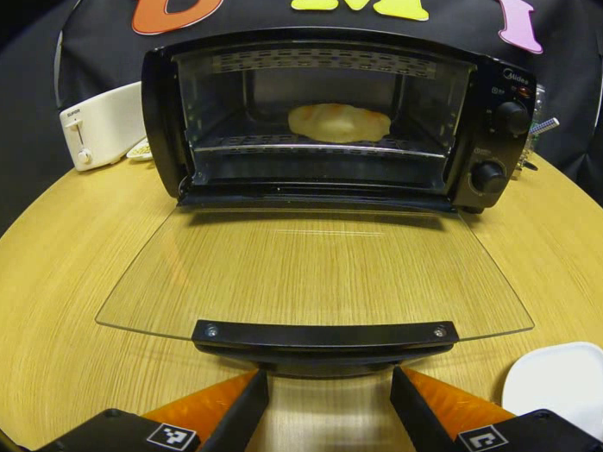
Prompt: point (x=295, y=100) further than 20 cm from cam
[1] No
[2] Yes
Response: 2

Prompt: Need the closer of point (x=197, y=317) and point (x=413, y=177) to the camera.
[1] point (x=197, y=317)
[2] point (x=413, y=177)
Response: 1

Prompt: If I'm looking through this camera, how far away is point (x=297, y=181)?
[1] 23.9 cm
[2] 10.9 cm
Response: 1

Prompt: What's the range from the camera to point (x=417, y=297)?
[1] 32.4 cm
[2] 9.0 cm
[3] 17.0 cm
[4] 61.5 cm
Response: 3

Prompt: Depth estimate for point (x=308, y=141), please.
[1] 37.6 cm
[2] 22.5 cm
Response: 2

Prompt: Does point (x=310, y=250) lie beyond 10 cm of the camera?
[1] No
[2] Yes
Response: 2

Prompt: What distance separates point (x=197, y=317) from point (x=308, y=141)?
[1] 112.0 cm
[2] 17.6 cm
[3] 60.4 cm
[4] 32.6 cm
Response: 2

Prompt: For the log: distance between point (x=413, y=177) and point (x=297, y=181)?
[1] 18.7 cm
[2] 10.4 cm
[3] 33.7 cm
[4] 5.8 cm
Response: 2

